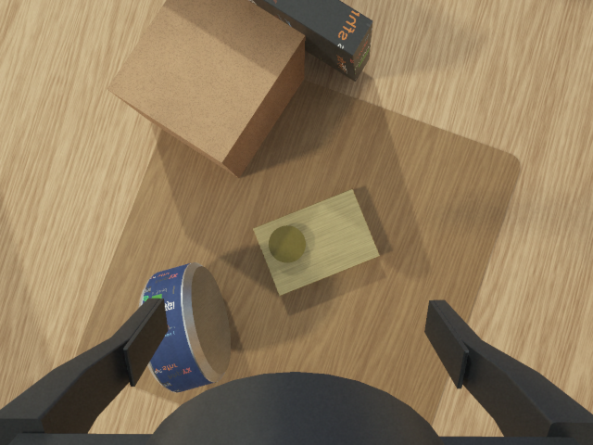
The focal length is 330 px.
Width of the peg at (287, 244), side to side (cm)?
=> 3.0
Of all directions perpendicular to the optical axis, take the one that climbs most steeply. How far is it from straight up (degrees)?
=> 88
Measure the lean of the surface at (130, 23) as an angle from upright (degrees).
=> 90
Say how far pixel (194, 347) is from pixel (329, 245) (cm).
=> 12.8
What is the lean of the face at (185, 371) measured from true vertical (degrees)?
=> 60
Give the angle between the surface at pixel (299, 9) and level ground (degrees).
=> 19
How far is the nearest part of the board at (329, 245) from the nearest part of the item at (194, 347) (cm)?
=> 4.4
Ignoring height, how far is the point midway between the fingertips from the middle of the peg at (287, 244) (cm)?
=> 2.7
